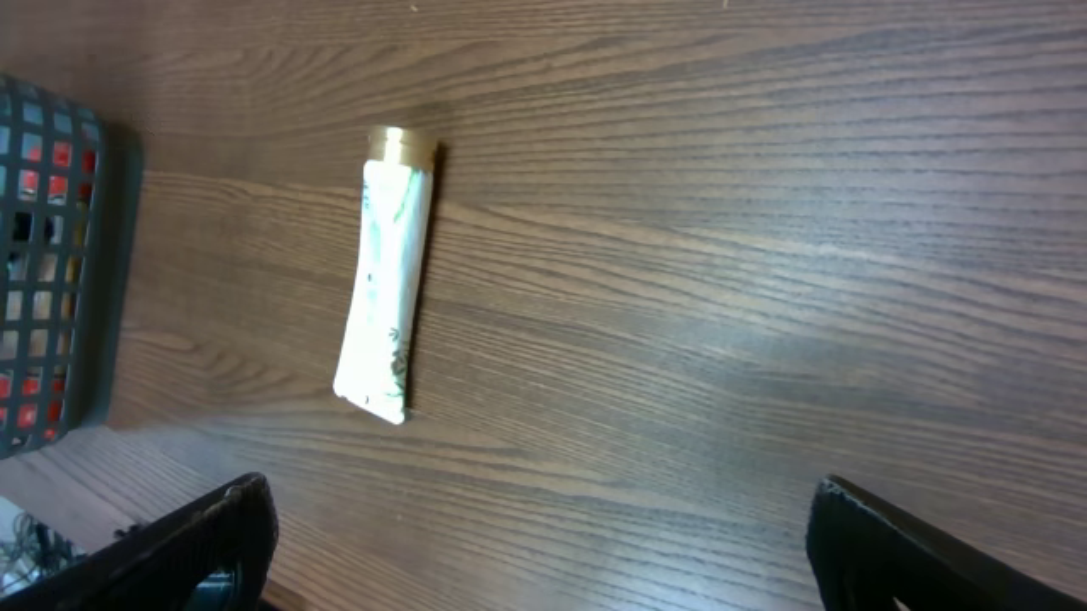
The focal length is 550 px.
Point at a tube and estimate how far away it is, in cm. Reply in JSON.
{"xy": [398, 170], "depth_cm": 38.3}
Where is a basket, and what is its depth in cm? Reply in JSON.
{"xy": [70, 158], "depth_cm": 51.9}
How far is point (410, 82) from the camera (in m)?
0.432
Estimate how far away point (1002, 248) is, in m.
0.272
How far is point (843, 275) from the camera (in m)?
0.302
